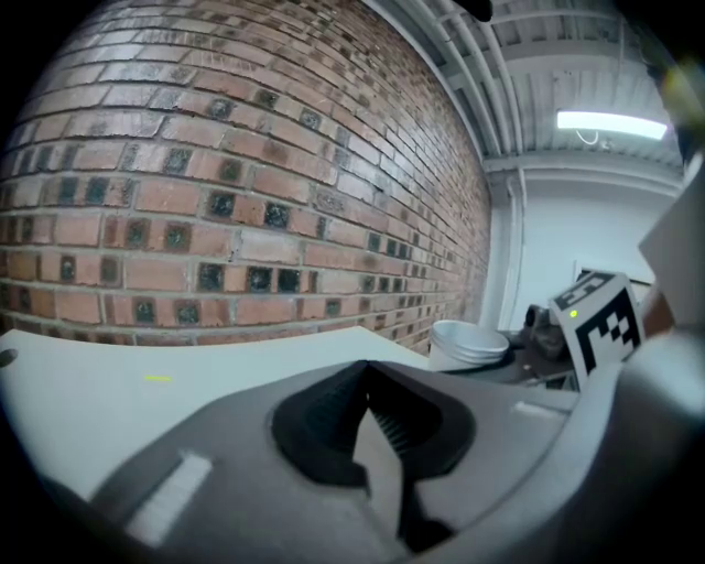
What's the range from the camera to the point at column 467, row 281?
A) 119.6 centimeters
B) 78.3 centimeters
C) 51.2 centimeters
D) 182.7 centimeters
A)
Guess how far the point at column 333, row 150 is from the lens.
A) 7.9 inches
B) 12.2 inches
B)
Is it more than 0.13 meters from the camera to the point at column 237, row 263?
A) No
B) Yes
B)
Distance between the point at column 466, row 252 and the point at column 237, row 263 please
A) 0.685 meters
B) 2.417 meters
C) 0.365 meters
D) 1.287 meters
D)
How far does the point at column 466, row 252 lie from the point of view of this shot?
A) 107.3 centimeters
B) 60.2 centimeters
A)
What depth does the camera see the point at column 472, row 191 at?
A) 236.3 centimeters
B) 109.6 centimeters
B)
